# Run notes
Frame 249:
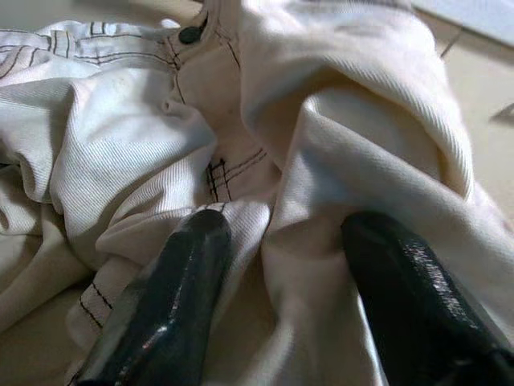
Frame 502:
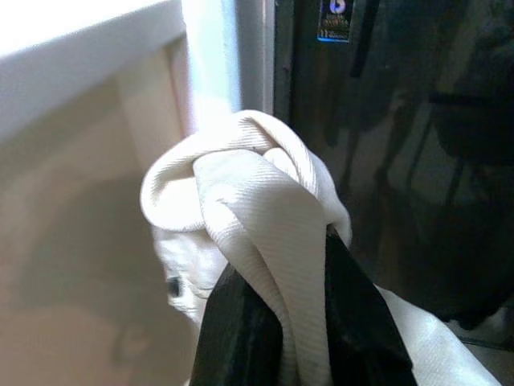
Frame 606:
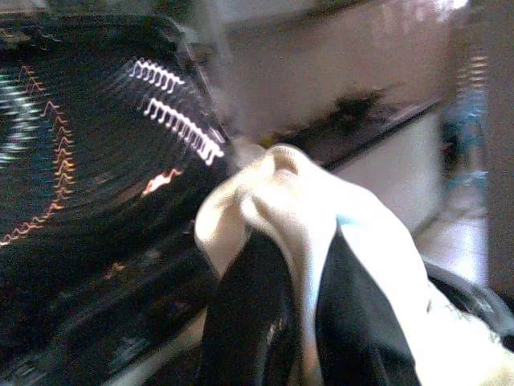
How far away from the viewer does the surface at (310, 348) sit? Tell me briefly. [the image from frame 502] I'd estimate 59 millimetres.
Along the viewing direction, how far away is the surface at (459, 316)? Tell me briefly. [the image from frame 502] That's 901 millimetres.
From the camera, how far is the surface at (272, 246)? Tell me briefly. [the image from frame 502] The surface at (272, 246) sits about 62 millimetres away.
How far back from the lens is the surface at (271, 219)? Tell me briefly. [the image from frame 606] It's roughly 79 millimetres from the lens.
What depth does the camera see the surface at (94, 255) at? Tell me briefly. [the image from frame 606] Roughly 425 millimetres.
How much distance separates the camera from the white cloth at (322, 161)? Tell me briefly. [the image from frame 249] Estimated at 95 millimetres.
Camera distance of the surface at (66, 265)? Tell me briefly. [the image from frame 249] Roughly 123 millimetres from the viewpoint.
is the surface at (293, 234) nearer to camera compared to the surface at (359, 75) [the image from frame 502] Yes.
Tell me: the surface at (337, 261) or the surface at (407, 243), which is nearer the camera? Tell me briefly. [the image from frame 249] The surface at (407, 243) is closest.
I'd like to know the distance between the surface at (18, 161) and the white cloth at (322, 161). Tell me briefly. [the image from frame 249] Close to 119 millimetres.
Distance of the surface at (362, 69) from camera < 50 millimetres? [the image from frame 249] No.
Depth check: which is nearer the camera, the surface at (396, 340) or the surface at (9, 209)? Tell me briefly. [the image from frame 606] That's the surface at (396, 340).
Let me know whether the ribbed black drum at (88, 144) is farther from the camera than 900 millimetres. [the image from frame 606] No.
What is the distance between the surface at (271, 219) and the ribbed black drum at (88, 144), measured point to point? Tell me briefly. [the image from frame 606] Just about 436 millimetres.
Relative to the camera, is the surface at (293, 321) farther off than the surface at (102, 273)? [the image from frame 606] No.
